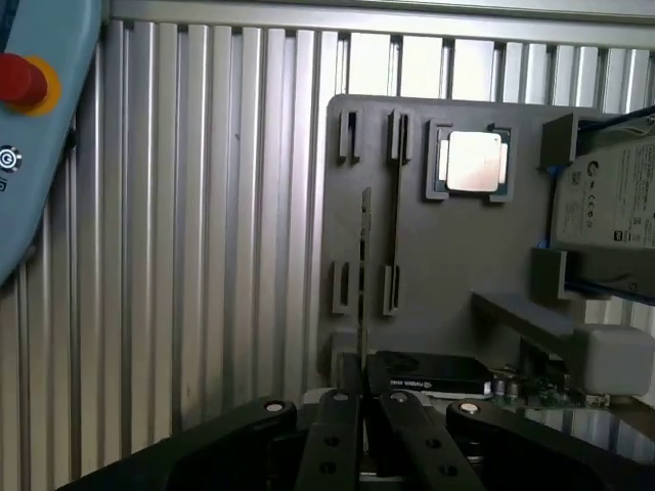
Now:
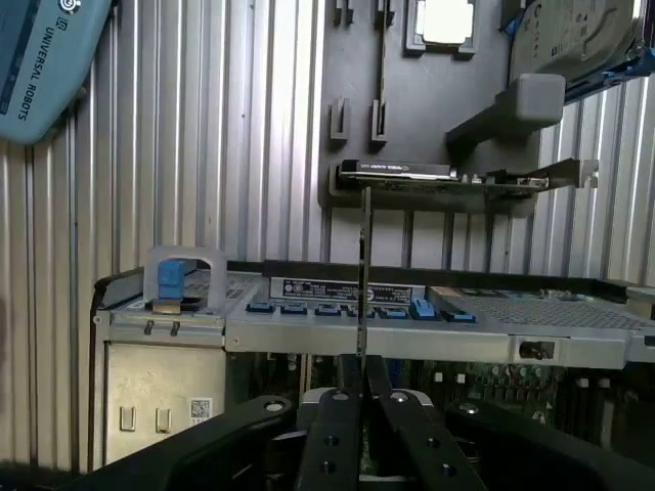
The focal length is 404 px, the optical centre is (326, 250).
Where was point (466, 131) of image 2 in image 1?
[500, 319]
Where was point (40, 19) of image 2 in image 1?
out of view
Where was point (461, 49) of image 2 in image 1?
[492, 197]
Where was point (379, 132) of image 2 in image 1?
[392, 305]
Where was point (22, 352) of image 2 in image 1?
out of view
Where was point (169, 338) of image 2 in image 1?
out of view
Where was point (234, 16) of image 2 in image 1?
[216, 151]
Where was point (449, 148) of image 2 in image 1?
[476, 313]
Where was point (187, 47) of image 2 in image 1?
[159, 188]
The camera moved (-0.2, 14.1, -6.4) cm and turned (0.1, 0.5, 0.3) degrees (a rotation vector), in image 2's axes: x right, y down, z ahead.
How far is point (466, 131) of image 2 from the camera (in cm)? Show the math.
Match in image 1: (500, 319)
Lens distortion: small
Corrected for the turn = (500, 319) rotated by (-0.1, -0.5, -0.3) degrees = (496, 319)
Shift in y = 319 - 131 = 188 px
Pixels from centre = 319 - 250 = 69 px
Depth = (focal length × move down - pixels from centre × move ahead) / shift = (404 × 14.1 - 69 × (-6.4)) / 188 = (5696.4 - (-441.6)) / 188 = 6138 / 188 = 32.6 cm
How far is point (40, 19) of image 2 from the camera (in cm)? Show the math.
Match in image 1: out of view, so can't triangulate
Depth by eye ≈ 32.3 cm
